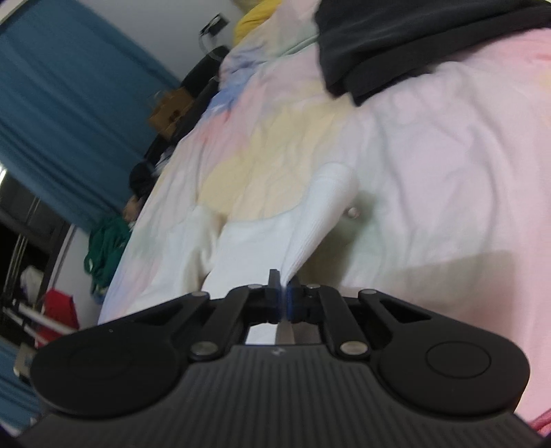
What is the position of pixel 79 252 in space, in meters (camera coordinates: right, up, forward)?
(-1.416, -0.244, 1.380)

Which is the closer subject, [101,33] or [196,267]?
[196,267]

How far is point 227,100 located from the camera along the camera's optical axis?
2.299 ft

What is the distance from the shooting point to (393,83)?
0.267m

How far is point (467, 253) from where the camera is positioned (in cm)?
14.5

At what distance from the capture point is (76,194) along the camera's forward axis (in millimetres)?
1311

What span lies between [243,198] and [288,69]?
31.5cm

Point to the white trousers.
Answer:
(310, 227)

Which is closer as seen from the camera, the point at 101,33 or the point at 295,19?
the point at 295,19

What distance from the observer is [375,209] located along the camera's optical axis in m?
0.220

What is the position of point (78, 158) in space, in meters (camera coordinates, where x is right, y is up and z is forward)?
(-1.392, 0.402, 1.321)

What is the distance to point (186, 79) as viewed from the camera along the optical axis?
156.9cm

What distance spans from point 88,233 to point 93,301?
1.616 ft

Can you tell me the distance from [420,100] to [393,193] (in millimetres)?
120

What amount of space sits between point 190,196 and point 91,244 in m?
1.207

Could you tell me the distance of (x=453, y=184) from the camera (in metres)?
0.172

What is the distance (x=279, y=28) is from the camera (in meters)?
0.576

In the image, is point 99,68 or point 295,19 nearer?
point 295,19
